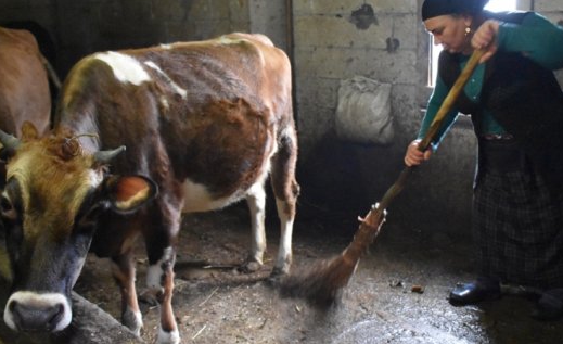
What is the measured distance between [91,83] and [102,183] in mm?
671

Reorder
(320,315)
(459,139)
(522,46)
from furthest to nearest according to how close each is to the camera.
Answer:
(459,139) > (320,315) > (522,46)

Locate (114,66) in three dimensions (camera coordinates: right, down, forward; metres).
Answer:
(-0.82, -0.52, 2.89)

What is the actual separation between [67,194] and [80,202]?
0.05 m

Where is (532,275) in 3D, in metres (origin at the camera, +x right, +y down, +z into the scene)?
(1.42, 0.58, 3.21)

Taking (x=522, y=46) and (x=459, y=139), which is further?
(x=459, y=139)

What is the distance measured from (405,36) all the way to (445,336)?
2403mm

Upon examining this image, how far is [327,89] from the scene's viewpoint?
17.1ft

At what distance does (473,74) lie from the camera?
2896 millimetres

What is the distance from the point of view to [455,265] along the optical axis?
4.06m

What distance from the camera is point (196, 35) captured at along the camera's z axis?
20.2 feet

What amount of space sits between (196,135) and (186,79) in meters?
0.32

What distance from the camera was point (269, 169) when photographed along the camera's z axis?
13.1 feet

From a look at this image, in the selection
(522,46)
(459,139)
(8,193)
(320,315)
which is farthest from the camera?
(459,139)

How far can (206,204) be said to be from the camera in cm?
344

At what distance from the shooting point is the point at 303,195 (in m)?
5.51

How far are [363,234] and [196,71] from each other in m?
1.35

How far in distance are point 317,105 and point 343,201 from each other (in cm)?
92

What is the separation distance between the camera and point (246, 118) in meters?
3.41

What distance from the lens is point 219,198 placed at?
11.3ft

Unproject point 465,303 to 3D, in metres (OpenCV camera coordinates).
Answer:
(1.13, 0.81, 3.51)

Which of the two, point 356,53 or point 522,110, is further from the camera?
point 356,53

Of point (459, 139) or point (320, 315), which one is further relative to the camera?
point (459, 139)
